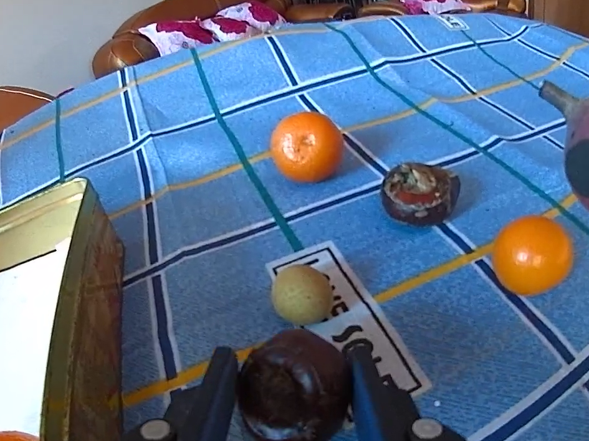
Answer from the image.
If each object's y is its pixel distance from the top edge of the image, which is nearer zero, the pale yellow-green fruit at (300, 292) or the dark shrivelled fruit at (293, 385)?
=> the pale yellow-green fruit
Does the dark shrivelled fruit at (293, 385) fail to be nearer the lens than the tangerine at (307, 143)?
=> no
